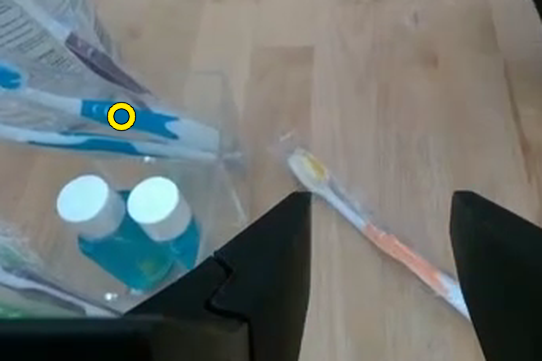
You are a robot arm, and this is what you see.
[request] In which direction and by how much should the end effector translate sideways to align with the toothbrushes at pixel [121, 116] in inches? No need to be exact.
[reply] left 4
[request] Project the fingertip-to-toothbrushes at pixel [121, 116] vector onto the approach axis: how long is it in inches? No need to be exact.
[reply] 5
